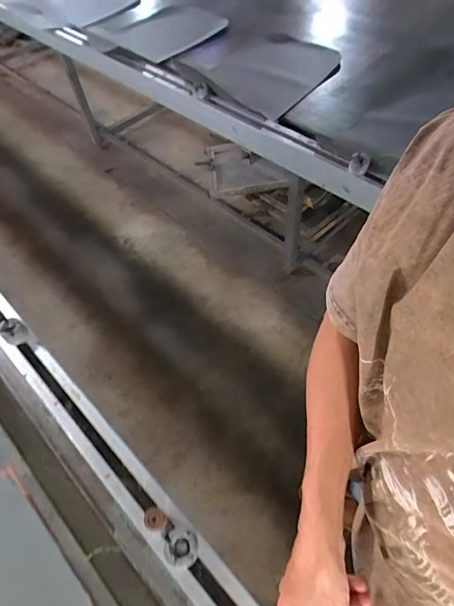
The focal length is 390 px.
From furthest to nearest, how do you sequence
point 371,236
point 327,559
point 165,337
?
point 165,337 → point 327,559 → point 371,236

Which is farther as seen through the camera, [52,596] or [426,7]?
[426,7]

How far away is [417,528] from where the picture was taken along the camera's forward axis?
1.032 ft

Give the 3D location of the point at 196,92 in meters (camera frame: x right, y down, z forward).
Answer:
(-0.077, -0.540, 1.007)

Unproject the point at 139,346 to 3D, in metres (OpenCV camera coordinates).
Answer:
(-0.330, 0.165, 1.473)

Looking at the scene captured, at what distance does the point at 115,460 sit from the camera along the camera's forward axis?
21.65 inches

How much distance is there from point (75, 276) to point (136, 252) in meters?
0.279

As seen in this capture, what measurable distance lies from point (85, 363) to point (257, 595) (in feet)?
2.948

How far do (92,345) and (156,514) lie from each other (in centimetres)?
108.1

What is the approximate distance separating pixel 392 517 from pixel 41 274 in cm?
161.8

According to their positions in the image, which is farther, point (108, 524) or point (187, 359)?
point (187, 359)

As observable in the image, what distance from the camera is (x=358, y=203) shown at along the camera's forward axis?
864 millimetres

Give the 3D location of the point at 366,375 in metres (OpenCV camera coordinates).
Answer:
(0.125, 0.065, 0.352)

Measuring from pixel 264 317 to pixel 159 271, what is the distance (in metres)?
0.496

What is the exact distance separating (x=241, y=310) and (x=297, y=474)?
0.604 meters

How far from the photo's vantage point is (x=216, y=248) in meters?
1.641

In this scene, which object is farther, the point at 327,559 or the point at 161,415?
the point at 161,415

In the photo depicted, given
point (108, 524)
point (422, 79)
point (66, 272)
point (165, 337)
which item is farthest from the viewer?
point (66, 272)

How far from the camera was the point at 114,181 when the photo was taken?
75.96 inches

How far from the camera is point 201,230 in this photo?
170.6 cm

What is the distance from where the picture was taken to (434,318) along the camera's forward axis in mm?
246

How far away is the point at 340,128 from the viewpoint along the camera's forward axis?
935 mm

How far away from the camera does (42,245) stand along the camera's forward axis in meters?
1.678
